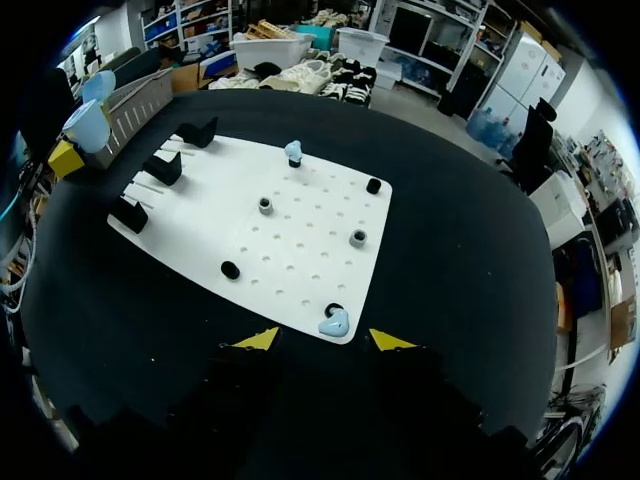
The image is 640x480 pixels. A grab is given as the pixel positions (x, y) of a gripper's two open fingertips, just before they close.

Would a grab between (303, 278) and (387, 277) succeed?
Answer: No

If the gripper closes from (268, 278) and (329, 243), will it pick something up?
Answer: No

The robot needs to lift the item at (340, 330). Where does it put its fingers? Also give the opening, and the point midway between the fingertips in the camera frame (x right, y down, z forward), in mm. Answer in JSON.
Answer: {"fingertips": [[314, 306], [347, 347]], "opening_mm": 36, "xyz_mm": [4, 51, 135]}

